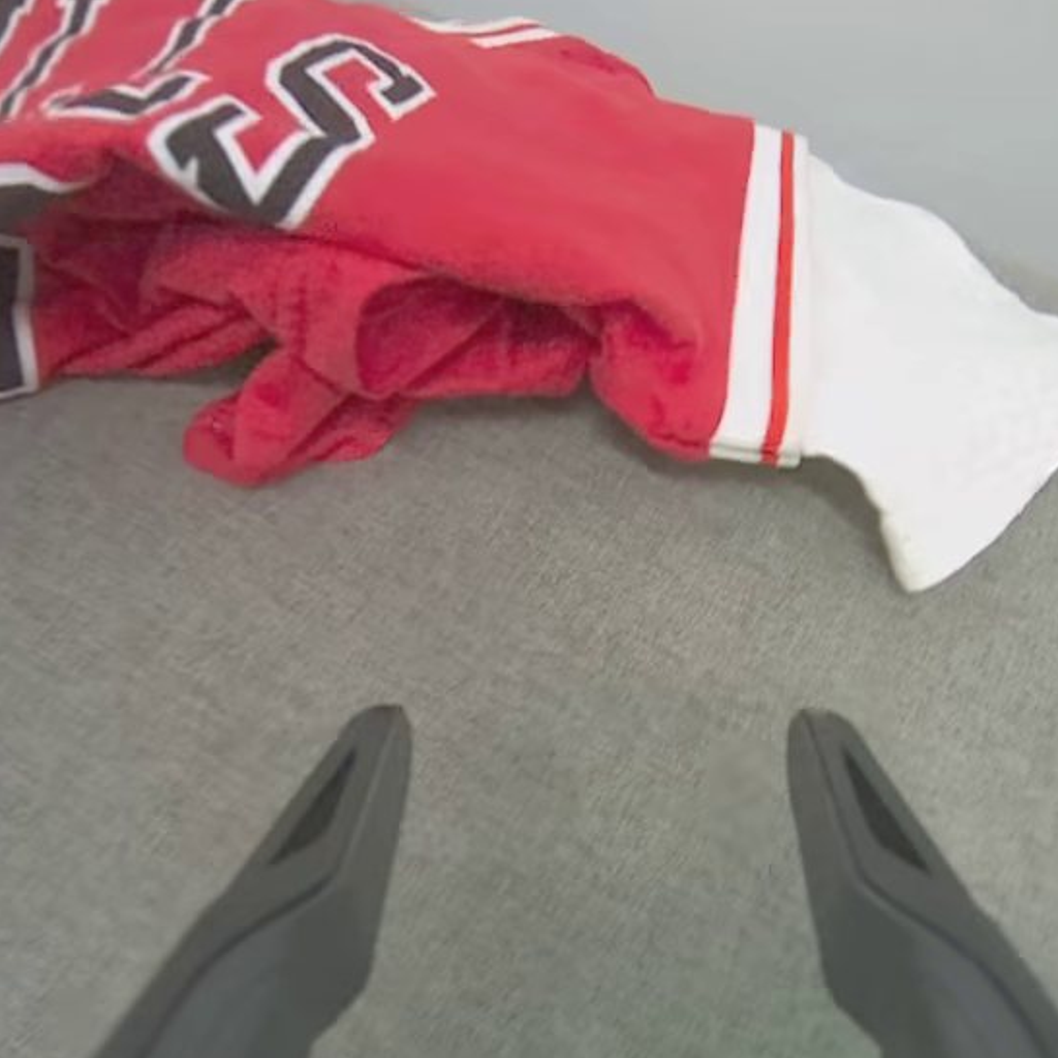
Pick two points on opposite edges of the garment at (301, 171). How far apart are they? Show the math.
True size ≈ 9.6 cm
Edge pixels: (244, 480), (334, 0)
Apparent size = √((334 − 244)² + (480 − 0)²) = 488 px
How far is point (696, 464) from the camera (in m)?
0.23
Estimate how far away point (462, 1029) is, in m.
0.16
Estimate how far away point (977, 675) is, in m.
0.21
